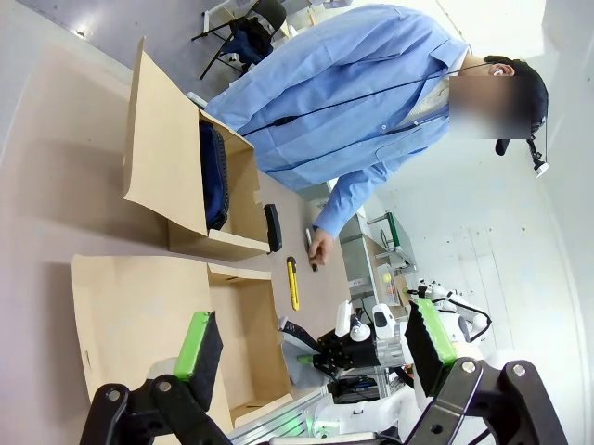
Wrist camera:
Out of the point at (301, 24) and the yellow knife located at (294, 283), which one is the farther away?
the point at (301, 24)

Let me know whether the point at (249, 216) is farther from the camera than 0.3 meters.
yep

